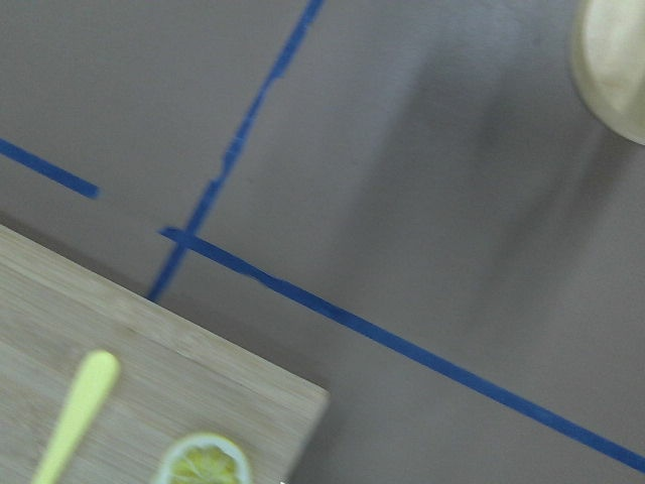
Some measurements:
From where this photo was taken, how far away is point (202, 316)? About 32.3 cm.
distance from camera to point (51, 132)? About 33.2 cm.
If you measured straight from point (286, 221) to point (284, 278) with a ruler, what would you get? About 4.0 cm.
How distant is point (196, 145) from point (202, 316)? About 11.9 cm.
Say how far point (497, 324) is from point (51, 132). About 34.1 cm.
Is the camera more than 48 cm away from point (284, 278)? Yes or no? No.
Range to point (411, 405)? About 31.8 cm.
